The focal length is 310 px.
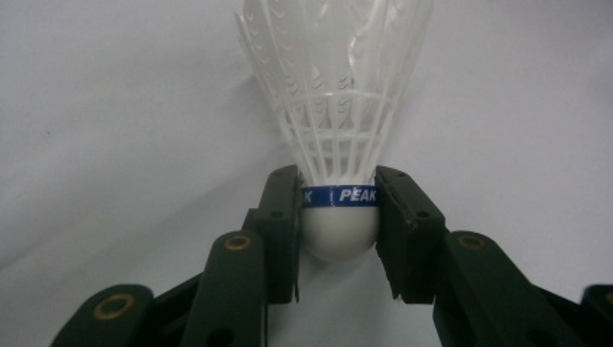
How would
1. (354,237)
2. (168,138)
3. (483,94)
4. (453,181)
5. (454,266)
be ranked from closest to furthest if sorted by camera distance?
(454,266)
(354,237)
(168,138)
(453,181)
(483,94)

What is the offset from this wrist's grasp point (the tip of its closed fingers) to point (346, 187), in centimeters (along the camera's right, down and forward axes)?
(0.1, -0.4, -2.8)

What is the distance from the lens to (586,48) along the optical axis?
18.9 centimetres

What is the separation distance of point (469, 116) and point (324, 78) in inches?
3.92

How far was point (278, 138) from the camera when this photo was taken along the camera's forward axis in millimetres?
124

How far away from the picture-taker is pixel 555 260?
0.132m

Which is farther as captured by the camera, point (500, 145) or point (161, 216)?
point (500, 145)

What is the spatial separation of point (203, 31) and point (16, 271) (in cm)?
10.7

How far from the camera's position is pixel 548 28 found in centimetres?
18.9

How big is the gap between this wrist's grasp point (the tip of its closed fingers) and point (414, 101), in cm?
6.6

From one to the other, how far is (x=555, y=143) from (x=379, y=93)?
126 mm

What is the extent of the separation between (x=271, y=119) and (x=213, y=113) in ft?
0.074

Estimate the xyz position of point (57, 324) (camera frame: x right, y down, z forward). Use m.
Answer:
(-0.071, 0.043, 0.088)

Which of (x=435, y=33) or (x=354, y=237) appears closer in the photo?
(x=354, y=237)

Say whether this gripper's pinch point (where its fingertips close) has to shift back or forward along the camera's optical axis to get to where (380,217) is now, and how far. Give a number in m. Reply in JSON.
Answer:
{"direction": "back", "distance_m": 0.023}

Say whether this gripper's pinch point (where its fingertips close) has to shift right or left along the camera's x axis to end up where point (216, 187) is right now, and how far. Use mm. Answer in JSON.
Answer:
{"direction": "left", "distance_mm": 42}

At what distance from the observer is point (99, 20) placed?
0.410ft

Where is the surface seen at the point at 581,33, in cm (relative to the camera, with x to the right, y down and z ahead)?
(17.0, -8.7, 19.3)

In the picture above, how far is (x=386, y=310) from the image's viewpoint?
0.361 feet

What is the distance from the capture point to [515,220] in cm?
13.5

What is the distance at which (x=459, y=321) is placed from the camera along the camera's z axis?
68mm

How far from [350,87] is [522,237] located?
0.350ft

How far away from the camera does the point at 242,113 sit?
124 mm

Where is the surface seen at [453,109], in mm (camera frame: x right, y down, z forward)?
(70, -31, 149)

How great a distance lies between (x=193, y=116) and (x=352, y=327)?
95 mm

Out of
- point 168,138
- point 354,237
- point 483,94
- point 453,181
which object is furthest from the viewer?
point 483,94

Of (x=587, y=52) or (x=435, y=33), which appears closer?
(x=435, y=33)
